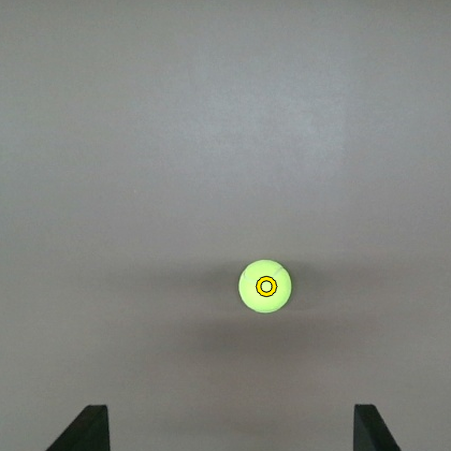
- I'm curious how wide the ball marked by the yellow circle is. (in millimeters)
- approximately 64 mm
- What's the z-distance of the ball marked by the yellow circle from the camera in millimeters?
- approximately 487 mm
